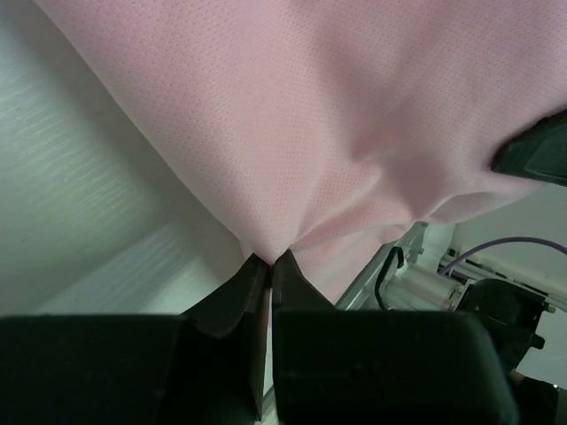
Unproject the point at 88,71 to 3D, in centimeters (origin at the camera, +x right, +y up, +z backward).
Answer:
(-6.0, 4.4, -10.4)

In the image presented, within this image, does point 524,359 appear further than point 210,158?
Yes

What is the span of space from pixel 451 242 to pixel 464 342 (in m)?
0.781

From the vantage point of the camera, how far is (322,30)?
0.107 metres

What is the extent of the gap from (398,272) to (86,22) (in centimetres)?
40.7

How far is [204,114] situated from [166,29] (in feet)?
0.071

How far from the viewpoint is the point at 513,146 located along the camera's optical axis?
12.6cm

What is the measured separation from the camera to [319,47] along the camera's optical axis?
11.0 cm

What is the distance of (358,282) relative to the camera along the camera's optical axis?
15.23 inches

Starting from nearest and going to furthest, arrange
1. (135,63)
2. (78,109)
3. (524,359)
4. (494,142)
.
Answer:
(135,63), (78,109), (494,142), (524,359)

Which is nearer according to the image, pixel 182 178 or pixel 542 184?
pixel 182 178

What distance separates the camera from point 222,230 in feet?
0.587

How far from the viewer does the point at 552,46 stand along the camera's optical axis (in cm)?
10.5

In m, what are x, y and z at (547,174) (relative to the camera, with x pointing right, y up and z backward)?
(0.101, 0.016, -0.133)

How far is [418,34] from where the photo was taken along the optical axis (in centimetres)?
10.8

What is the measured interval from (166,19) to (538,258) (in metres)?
0.758

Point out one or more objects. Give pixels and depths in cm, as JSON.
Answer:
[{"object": "cloth", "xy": [301, 115], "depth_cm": 11.9}]

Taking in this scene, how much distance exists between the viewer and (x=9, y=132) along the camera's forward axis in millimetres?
95
